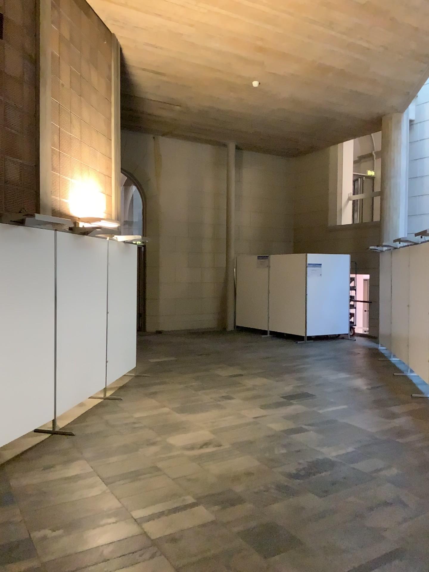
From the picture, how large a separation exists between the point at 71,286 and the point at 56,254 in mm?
433

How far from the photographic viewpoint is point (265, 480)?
138 inches

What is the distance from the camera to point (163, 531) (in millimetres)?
2811

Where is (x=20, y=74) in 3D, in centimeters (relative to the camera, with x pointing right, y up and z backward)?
(-179, 191, -440)

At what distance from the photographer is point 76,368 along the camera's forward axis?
4941 millimetres

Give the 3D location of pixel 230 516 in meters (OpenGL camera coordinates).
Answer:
(0.10, -1.49, -2.99)

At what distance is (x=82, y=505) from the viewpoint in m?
3.11

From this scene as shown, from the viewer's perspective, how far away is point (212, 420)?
4.81 metres

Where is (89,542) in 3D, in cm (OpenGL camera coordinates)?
(-71, -150, -270)

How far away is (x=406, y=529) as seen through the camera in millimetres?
2889

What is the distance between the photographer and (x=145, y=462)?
379cm

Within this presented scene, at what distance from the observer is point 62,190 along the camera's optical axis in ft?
16.3

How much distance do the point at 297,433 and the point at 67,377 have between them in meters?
2.31

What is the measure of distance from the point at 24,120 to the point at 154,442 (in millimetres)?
3190

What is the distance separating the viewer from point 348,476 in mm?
3580

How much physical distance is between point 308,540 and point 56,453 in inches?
87.7
